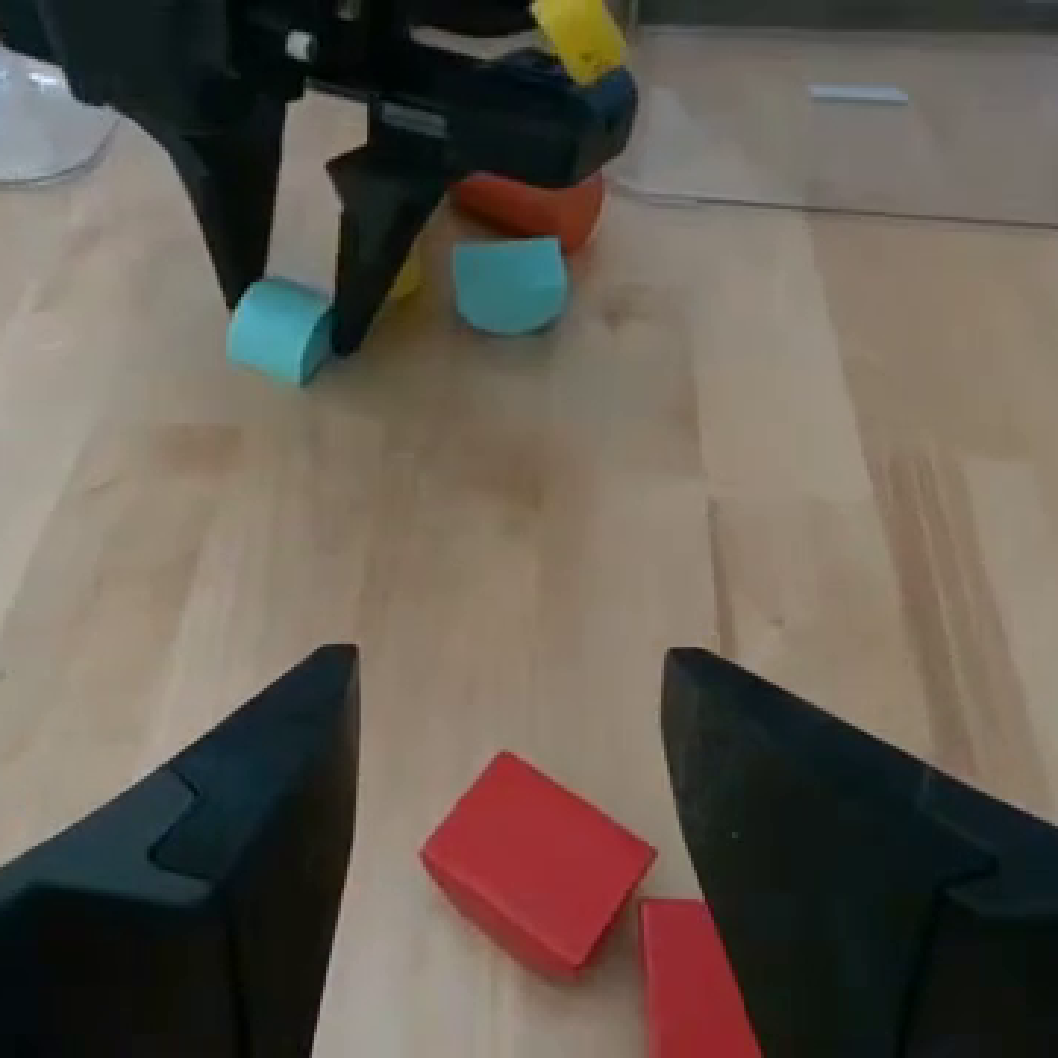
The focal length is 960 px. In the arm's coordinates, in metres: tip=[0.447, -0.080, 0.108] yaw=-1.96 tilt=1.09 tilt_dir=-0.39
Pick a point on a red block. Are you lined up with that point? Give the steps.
Red block: pixel (539, 856)
Going straight down, the gripper lands at: (476, 998)
Offset right in the image ≈ 0.012 m
Offset up in the image ≈ 0.020 m
Image right, in the arm's axes = (cos(yaw), sin(yaw)) = (cos(-1.96), sin(-1.96)) = (-0.379, -0.925)
Image up, in the arm's axes = (-sin(yaw), cos(yaw)) = (0.925, -0.379)
Move = offset right · image right + offset up · image up = 0.012 · (-0.379, -0.925) + 0.020 · (0.925, -0.379) = (0.014, -0.019) m
Target = tip + move = (0.447, -0.080) + (0.014, -0.019) = (0.461, -0.099) m
Distance to move = √(0.014² + (-0.019)²) = 0.024 m
Lined up (within 0.02 m)? 0.024 ≥ 0.02, so no
